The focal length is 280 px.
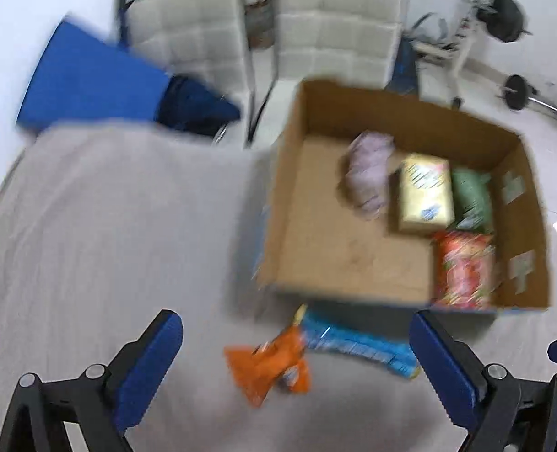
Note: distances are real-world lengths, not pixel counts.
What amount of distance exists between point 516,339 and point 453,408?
1.218 ft

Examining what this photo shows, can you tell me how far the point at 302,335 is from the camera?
11.46 inches

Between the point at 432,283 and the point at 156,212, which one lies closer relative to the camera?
the point at 432,283

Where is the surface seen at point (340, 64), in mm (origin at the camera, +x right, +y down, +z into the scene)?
(198, -536, 802)

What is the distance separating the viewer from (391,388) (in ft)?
0.877

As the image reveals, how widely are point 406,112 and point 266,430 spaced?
0.426 metres

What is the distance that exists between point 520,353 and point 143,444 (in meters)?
0.531

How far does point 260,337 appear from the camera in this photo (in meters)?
0.301

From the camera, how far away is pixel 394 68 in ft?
4.075

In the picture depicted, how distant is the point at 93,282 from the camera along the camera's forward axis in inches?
12.83

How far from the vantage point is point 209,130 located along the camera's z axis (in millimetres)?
772

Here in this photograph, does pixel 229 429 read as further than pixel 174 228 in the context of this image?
No

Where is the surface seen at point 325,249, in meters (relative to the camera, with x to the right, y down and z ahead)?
(0.056, 0.028, 0.333)

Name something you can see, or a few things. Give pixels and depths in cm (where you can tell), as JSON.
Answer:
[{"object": "lilac cloth", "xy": [367, 177], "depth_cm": 32.4}, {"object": "yellow tissue pack", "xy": [424, 193], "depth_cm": 31.5}, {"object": "blue packet", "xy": [361, 344], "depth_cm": 27.8}, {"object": "cardboard box", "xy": [280, 212]}, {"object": "red snack bag", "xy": [464, 269], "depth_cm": 29.0}, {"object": "green packet", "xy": [470, 193], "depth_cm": 31.1}]

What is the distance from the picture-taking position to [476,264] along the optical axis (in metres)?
0.289

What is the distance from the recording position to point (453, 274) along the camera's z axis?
0.956 ft

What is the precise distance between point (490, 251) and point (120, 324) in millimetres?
498

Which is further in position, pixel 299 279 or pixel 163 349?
pixel 299 279
